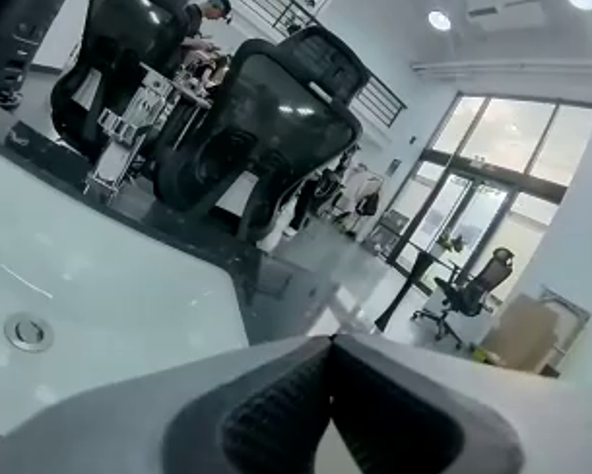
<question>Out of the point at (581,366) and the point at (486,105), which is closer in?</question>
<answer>The point at (581,366).</answer>
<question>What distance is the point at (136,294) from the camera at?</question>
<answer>0.9 feet.</answer>
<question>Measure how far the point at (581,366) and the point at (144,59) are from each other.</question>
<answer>15.2 feet.</answer>
